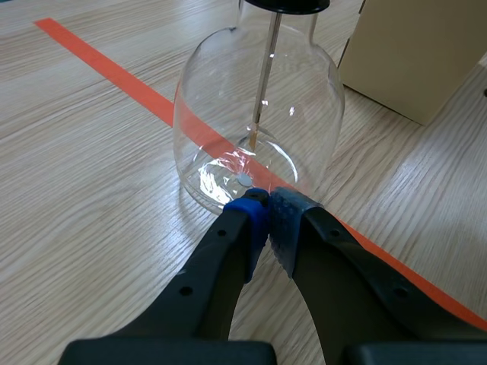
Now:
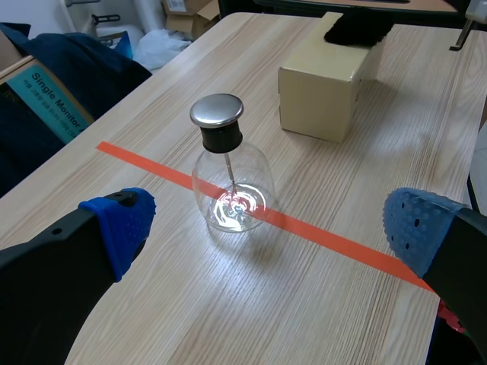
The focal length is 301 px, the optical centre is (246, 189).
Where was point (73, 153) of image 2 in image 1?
out of view
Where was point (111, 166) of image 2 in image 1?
[46, 54]
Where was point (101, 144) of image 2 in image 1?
[45, 21]
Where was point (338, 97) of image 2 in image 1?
[474, 36]
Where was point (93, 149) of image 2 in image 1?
[29, 23]
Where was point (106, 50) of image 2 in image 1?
out of view
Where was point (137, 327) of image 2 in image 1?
out of view
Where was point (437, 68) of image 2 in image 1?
out of view
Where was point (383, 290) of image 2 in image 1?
out of view
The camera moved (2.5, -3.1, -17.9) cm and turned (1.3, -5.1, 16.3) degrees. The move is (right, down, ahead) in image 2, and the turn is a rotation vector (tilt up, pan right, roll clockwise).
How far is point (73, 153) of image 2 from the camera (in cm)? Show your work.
In image 1: out of view, so can't triangulate
Depth by eye ≈ 51.5 cm
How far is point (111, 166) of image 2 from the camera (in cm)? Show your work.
In image 1: (46, 54)
Lens distortion: small
Corrected for the turn = (46, 54) rotated by (-1.3, 5.1, -16.3) degrees = (57, 123)
Shift in x = 57 − 111 = -54 px
Pixels from centre = 57 − 246 = -189 px
Depth = (focal length × move right − pixels from centre × move ahead) / shift = (301 × 2.5 − (-189) × (-17.9)) / (-54) = (752.5 − 3383.1) / (-54) = -2630.6 / (-54) = 48.7 cm
